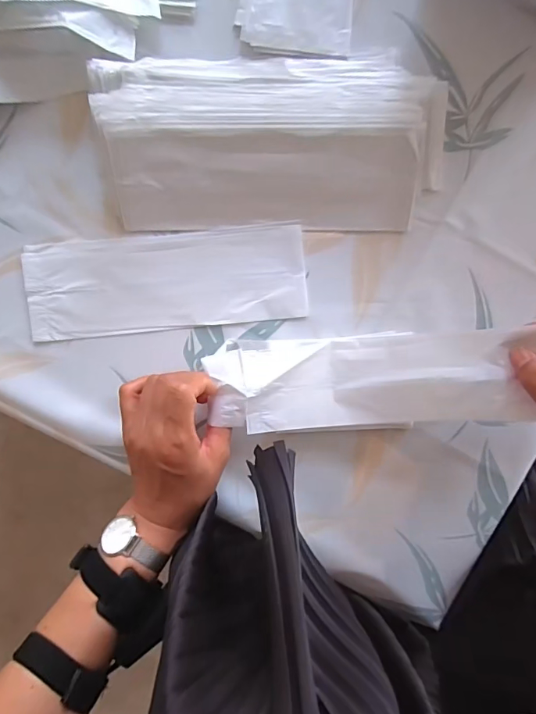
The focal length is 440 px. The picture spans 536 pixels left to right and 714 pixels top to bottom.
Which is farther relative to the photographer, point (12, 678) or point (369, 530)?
point (369, 530)

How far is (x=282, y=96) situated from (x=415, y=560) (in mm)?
422

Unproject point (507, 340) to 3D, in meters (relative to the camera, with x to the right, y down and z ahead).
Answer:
(0.185, -0.012, 0.342)

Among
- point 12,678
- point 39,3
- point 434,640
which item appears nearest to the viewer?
point 12,678

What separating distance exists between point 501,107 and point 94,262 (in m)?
0.39

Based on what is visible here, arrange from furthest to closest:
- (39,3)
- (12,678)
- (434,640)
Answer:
1. (434,640)
2. (39,3)
3. (12,678)

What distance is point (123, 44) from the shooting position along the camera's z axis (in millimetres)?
375

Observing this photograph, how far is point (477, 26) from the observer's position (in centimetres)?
39.0

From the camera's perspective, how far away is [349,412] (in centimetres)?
38.8

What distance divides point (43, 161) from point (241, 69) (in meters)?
0.19

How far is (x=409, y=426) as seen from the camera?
40.2 centimetres

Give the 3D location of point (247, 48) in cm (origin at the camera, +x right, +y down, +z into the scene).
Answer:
(-1.8, -27.3, 39.3)

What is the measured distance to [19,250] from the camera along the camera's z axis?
405mm

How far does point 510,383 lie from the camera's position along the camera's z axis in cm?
33.8

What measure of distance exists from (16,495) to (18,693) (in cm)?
67.2

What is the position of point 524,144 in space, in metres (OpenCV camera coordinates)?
(0.227, -0.188, 0.393)

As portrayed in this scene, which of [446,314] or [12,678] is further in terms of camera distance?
[446,314]

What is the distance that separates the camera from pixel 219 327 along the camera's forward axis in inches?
16.09

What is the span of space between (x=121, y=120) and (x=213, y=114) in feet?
0.24

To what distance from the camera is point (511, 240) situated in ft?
1.31

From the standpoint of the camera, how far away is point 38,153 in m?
0.40

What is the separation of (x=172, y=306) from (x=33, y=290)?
0.418 feet
